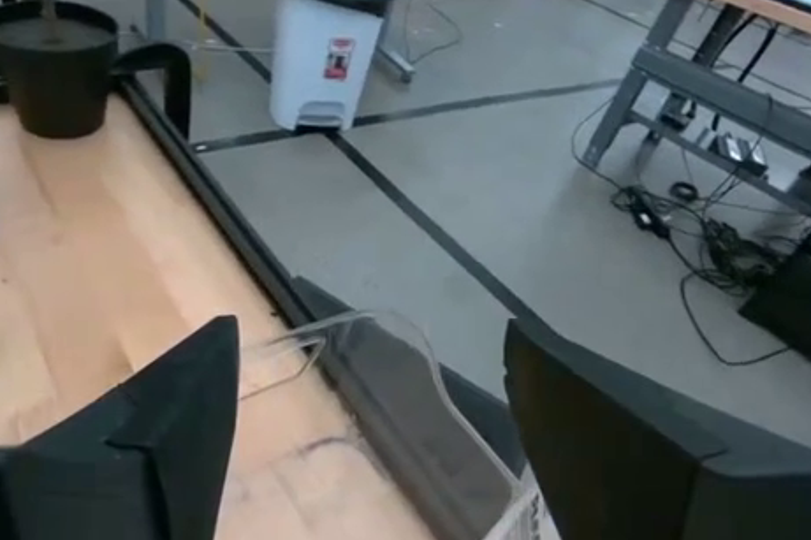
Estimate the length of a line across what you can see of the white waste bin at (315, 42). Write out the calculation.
Physical size ≈ 38.0 cm
Edges: (274, 41), (374, 44)
Size in the image = √((374 − 274)² + (44 − 41)²) = 100 px
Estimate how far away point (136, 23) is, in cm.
283.5
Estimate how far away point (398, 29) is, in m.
3.49
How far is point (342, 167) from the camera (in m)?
2.19
